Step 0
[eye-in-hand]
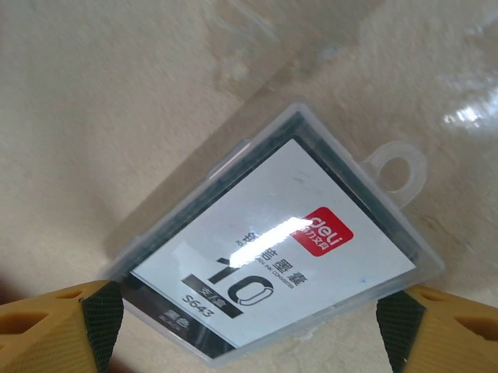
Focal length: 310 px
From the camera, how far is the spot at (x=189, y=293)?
About 9.4cm.

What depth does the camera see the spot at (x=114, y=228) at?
About 10.0cm.

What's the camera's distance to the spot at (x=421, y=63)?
About 6.1cm.

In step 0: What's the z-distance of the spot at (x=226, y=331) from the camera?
About 10.1cm.

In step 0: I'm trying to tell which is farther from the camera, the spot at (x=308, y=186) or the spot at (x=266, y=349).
The spot at (x=266, y=349).

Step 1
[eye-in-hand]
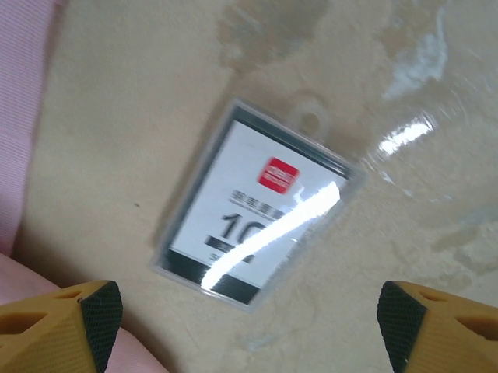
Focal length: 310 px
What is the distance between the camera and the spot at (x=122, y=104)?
About 11.5cm.

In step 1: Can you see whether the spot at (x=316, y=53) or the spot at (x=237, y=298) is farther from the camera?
The spot at (x=237, y=298).

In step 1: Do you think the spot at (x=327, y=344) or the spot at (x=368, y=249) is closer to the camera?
The spot at (x=368, y=249).

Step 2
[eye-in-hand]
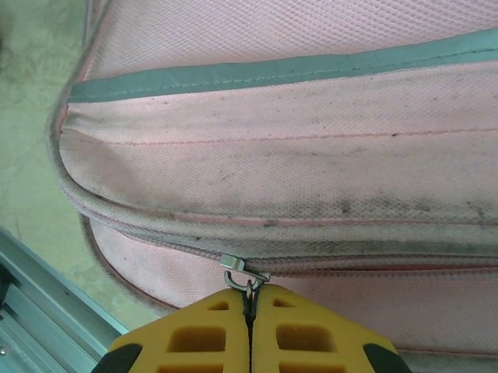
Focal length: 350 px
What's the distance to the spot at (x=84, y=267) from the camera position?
About 30.3cm.

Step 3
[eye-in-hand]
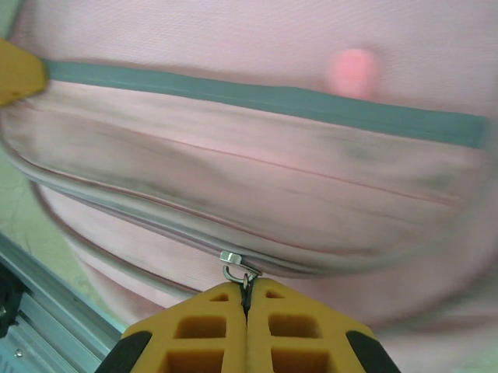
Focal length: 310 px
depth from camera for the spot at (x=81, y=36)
About 16.5cm.

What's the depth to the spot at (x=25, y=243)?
About 33.6cm.

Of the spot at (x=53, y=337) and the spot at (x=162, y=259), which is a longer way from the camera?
The spot at (x=53, y=337).

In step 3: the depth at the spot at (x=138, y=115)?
About 15.1cm.

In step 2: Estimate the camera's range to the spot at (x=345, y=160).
About 9.2cm.

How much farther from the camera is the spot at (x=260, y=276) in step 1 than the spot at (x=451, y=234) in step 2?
6.2cm.

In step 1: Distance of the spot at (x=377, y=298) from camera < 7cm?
Nope.

